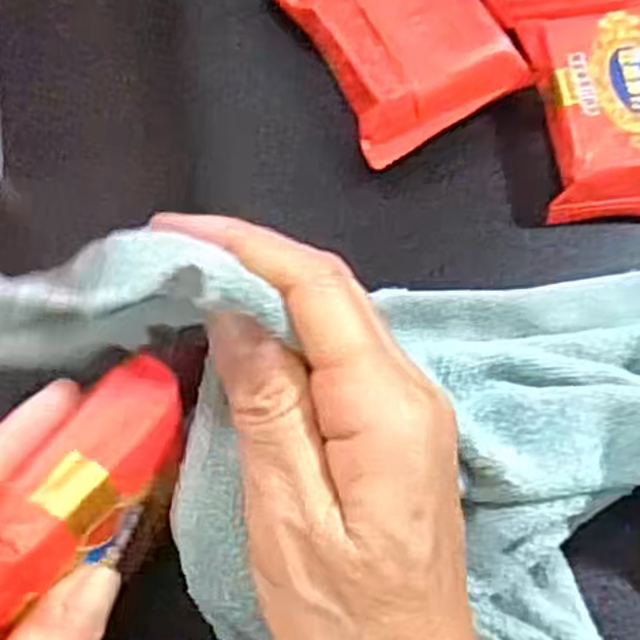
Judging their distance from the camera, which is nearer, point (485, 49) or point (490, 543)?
point (490, 543)

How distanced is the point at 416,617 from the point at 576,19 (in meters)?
0.23

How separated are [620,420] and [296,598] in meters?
0.12

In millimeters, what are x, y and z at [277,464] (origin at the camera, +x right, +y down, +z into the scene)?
(-10, 34, 200)

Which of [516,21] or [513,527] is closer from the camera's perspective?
[513,527]

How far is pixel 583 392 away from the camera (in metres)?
0.27

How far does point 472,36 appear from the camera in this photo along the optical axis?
31.2 cm

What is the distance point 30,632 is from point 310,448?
0.08 metres

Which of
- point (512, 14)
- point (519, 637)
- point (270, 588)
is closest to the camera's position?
point (270, 588)

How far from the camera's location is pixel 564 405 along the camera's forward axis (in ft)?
0.86

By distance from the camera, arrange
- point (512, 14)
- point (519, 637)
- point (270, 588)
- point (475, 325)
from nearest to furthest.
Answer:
point (270, 588) → point (519, 637) → point (475, 325) → point (512, 14)

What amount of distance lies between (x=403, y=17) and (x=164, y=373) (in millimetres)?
169

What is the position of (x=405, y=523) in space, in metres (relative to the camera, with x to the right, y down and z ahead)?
(0.020, 0.047, 0.195)

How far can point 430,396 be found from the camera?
0.21 m

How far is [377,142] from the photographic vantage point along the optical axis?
0.30 meters

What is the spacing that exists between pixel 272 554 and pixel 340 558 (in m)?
0.02

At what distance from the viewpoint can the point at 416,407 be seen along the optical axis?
7.91 inches

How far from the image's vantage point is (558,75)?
310 millimetres

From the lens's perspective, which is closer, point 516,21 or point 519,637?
point 519,637

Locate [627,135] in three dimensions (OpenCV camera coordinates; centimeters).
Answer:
(10.5, -6.3, 30.0)

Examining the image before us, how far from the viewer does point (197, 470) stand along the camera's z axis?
8.52 inches

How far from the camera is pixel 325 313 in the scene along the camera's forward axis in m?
0.20

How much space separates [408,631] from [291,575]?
29 mm
